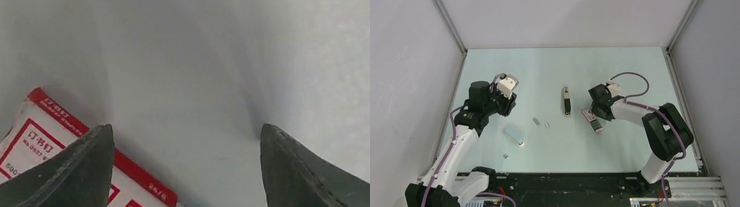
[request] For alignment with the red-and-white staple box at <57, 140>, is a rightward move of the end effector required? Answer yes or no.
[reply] No.
